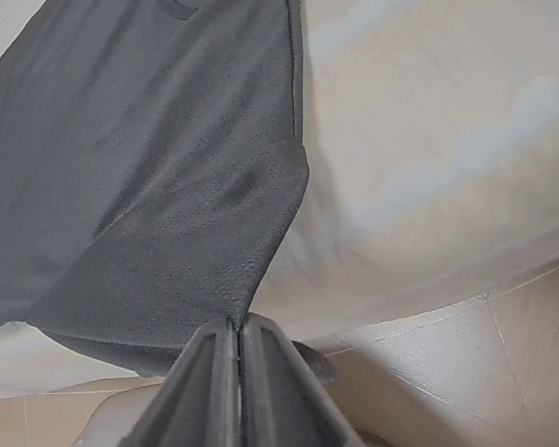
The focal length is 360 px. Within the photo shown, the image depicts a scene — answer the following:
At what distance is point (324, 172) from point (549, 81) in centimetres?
9.2

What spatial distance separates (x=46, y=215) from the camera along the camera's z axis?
23.7 centimetres

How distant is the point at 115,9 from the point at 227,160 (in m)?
0.220

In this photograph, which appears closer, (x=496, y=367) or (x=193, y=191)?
(x=193, y=191)

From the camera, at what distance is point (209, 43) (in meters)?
0.176

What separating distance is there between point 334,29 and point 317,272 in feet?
0.360

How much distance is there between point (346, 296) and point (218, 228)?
0.234 ft

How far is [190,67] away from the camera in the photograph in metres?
0.179

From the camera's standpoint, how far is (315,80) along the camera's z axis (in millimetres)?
153

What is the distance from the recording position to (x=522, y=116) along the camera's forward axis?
11.6 centimetres

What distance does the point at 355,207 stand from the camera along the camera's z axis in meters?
0.142

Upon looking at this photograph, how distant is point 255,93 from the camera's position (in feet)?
0.507

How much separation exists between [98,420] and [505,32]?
21.92 inches

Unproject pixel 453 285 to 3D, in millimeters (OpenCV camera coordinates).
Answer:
(87, 34, 182)

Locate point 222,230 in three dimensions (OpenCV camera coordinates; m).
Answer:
(-0.022, 0.003, 0.144)

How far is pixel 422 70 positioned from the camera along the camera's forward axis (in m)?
0.131

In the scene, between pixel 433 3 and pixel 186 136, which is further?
pixel 186 136

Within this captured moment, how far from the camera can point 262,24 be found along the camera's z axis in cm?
16.4

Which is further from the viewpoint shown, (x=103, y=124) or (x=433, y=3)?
(x=103, y=124)

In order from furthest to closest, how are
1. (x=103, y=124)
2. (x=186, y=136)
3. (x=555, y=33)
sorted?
(x=103, y=124)
(x=186, y=136)
(x=555, y=33)

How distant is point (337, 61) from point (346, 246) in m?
0.079

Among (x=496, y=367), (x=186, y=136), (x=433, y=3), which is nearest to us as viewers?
(x=433, y=3)

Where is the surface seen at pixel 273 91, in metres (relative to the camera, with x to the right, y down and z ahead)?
(-0.002, -0.057, 0.152)
